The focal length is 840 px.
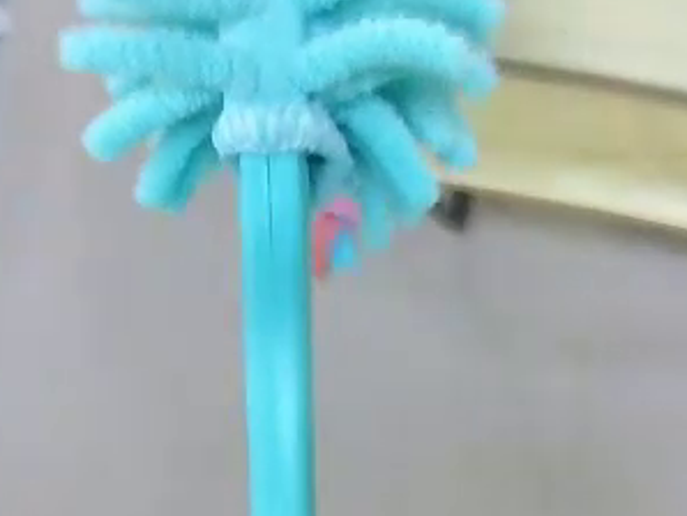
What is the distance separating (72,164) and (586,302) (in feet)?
1.272

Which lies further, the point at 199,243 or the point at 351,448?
the point at 199,243

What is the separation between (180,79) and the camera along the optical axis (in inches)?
4.82

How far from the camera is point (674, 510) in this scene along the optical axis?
48.7 cm

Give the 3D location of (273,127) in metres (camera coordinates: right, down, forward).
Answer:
(-0.010, -0.019, 0.121)

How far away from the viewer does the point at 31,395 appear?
24.08 inches

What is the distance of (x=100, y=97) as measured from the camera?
620 mm

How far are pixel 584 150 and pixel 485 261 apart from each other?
17.6 centimetres

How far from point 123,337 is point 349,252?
0.603ft

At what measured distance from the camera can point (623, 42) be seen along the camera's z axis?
191mm

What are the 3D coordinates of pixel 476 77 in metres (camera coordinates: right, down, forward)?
(0.021, -0.029, 0.130)

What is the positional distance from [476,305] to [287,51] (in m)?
0.427

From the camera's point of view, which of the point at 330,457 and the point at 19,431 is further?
the point at 19,431

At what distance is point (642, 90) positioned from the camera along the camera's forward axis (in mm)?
195

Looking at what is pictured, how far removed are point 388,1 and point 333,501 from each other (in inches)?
18.14

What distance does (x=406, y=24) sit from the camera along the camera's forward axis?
124 mm

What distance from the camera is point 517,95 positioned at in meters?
0.379

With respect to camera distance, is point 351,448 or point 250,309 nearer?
point 250,309

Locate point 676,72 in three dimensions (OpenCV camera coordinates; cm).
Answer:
(8.0, -4.6, 18.7)

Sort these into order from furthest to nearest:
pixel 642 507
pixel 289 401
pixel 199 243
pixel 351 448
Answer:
1. pixel 199 243
2. pixel 351 448
3. pixel 642 507
4. pixel 289 401

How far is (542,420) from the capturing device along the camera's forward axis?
1.692ft

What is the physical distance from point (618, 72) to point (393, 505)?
0.400 meters

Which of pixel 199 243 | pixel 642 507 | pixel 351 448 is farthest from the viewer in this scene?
pixel 199 243
